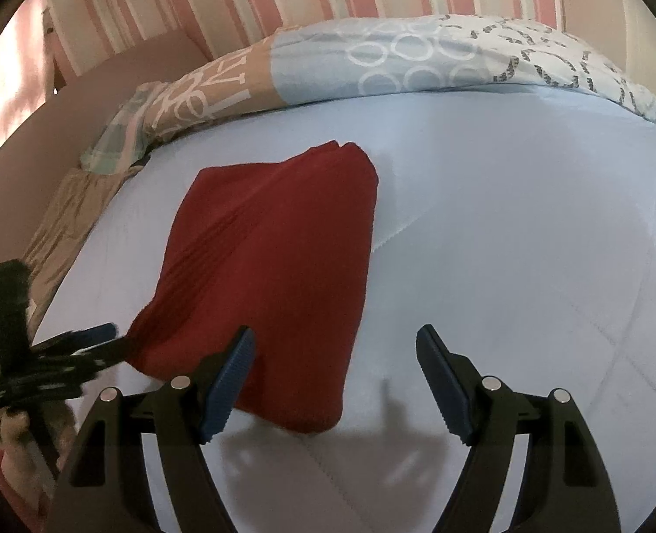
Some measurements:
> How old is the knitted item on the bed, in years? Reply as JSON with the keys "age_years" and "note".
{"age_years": null, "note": "The photo doesn't show how old it is."}
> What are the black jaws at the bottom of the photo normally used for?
Gripping and picking up objects
> For the point at (506,129) and the bare sheet at (506,243), whose distance to the camera is larger? Use a full sentence.
Between the point at (506,129) and the bare sheet at (506,243), the one lying at greater depth is the point at (506,129).
> Tell me how far it is between the patterned folded duvet at (375,69) and the bare sheet at (506,243). (Unit: centimeters) Use a full sentence.
A straight line from the patterned folded duvet at (375,69) to the bare sheet at (506,243) would be 47.3 centimetres long.
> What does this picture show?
A folded dark red knitted item lies on a pale bed with patterned bedding along the far edge, while black gripper jaws reach in from the bottom.
